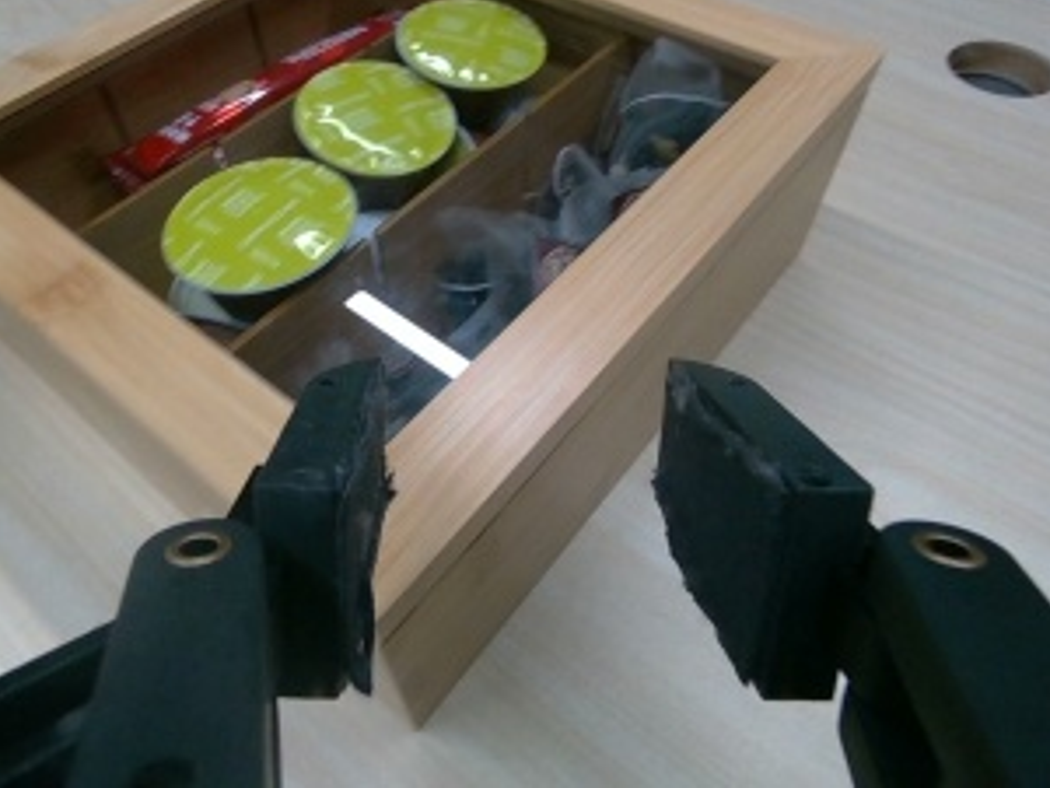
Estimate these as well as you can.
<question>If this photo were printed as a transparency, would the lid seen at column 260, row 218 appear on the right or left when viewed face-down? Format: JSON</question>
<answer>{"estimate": "right"}</answer>
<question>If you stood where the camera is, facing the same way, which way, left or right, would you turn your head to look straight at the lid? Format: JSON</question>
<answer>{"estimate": "left"}</answer>
